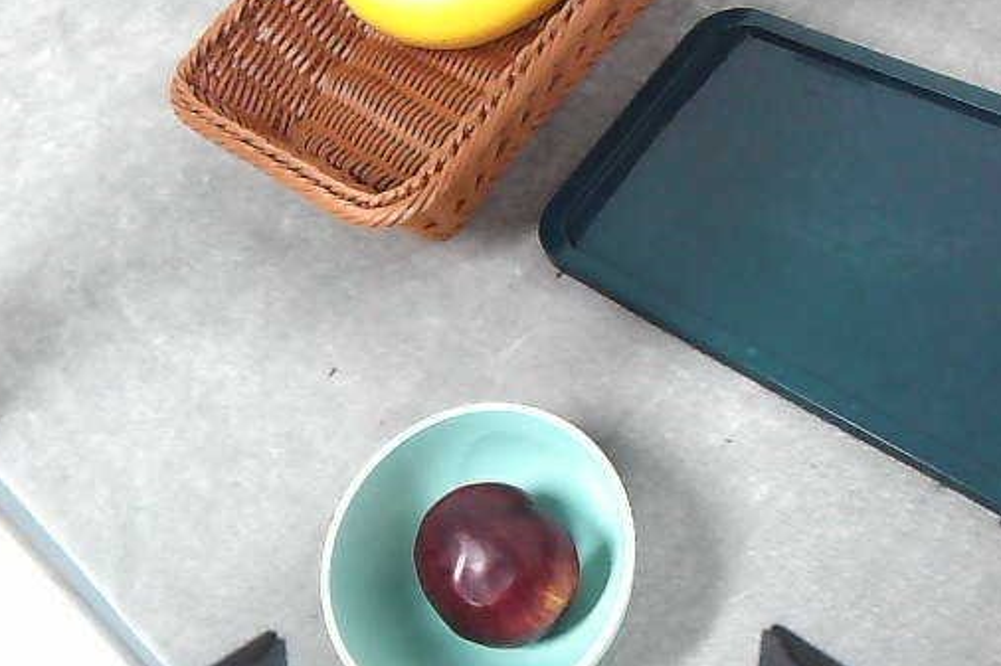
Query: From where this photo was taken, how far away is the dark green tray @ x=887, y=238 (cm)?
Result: 37.9 cm.
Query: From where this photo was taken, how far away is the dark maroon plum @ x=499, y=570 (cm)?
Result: 31.9 cm.
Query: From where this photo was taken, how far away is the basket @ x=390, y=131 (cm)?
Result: 48.3 cm.
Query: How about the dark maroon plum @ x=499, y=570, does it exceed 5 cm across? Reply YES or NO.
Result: YES.
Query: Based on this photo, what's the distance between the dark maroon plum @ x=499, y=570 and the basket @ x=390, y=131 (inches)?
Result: 10.9 in.
